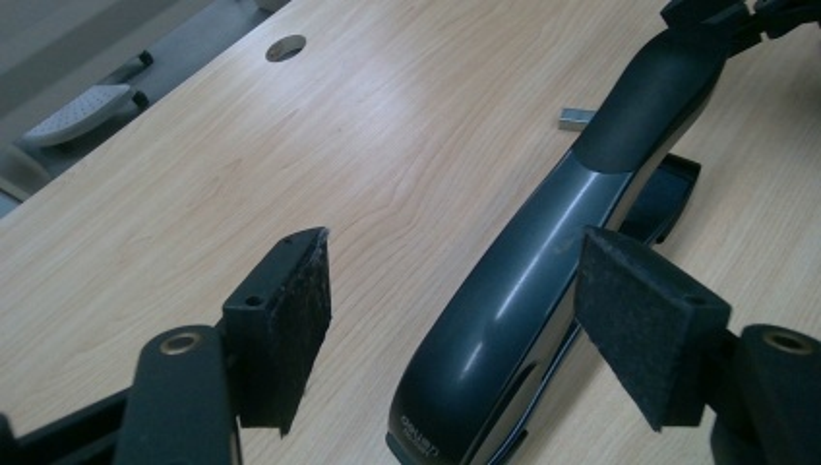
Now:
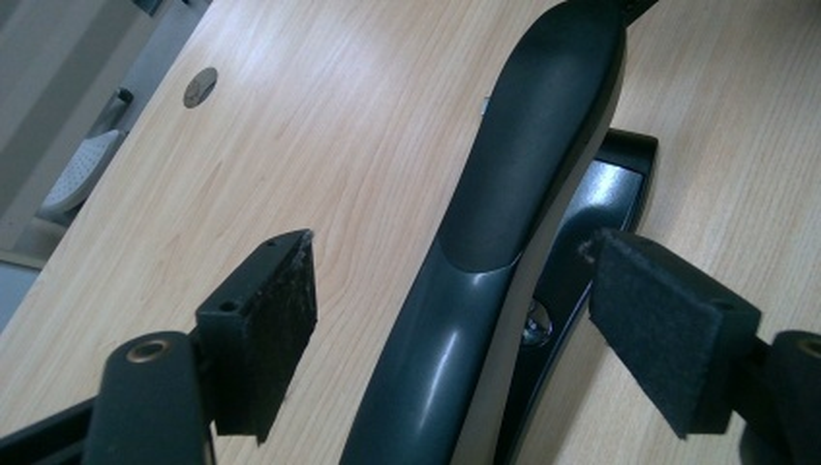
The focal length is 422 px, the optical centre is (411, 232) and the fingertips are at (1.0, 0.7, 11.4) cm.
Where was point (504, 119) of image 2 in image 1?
[631, 84]
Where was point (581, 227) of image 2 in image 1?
[634, 214]
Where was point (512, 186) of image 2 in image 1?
[638, 121]
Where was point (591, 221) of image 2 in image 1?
[643, 215]
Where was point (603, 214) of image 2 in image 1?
[653, 210]
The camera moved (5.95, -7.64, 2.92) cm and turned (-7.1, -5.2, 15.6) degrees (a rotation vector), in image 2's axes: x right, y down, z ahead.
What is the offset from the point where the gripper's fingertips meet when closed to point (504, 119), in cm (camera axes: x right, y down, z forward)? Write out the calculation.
Match in image 1: (631, 84)
Lens distortion: small
Without the rotation = (631, 84) rotated by (7.1, 5.2, -15.6) degrees = (636, -54)
Parallax in y = -54 - 119 = -173 px
Pixels from centre = -54 - 232 = -286 px
Depth = (focal length * move down - pixels from centre * move ahead) / parallax = (422 * (-7.64) - (-286) * 2.92) / (-173) = (-3224.08 - (-835.12)) / (-173) = -2388.96 / (-173) = 13.8 cm
Right of the camera = (x - centre x) * depth / focal length = (504 - 411) * 13.8 / 422 = 3.0 cm
Down from the camera = (y - centre y) * depth / focal length = (119 - 232) * 13.8 / 422 = -3.7 cm
Offset = (right, down, depth) - fingertips = (3.0, -3.7, 13.8) - (1.0, 0.7, 11.4) = (2.0, -4.4, 2.4) cm
Between the fingers? no
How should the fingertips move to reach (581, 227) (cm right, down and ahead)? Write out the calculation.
Match in image 1: (634, 214)
Lens distortion: small
Without the rotation = (634, 214) rotated by (7.1, 5.2, -15.6) degrees = (669, 89)
Parallax in y = 89 - 227 = -138 px
Pixels from centre = 89 - 232 = -143 px
Depth = (focal length * move down - pixels from centre * move ahead) / parallax = (422 * (-7.64) - (-143) * 2.92) / (-138) = (-3224.08 - (-417.56)) / (-138) = -2806.52 / (-138) = 20.3 cm
Right of the camera = (x - centre x) * depth / focal length = (581 - 411) * 20.3 / 422 = 8.2 cm
Down from the camera = (y - centre y) * depth / focal length = (227 - 232) * 20.3 / 422 = -0.2 cm
Offset = (right, down, depth) - fingertips = (8.2, -0.2, 20.3) - (1.0, 0.7, 11.4) = (7.2, -0.9, 8.9) cm
Between the fingers? no
